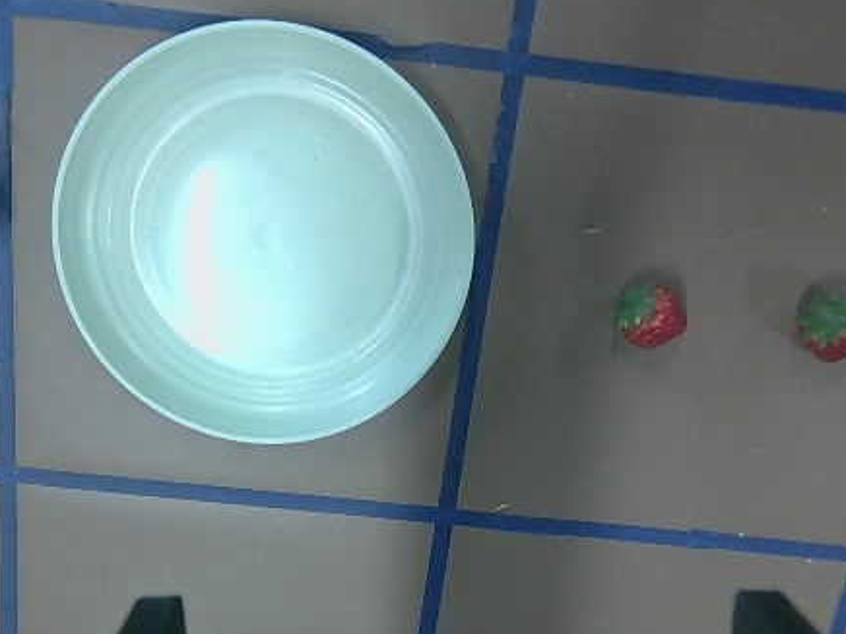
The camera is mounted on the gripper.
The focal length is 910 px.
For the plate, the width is 19.6 centimetres.
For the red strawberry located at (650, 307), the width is 3.1 centimetres.
